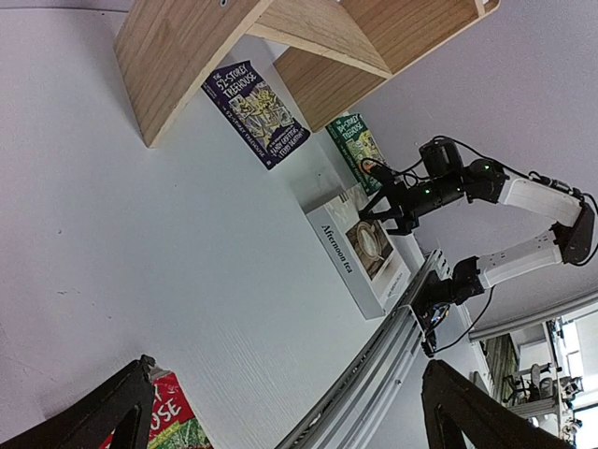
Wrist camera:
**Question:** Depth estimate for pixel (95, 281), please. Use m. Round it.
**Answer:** About 0.27 m.

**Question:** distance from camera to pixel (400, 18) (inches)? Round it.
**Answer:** About 19 in.

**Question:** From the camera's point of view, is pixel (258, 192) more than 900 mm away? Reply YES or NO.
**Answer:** NO.

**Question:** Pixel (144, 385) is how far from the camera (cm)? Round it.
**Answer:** About 9 cm.

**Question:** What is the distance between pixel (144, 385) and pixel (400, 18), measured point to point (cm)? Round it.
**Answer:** About 63 cm.

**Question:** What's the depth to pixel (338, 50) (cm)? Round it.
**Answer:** About 37 cm.

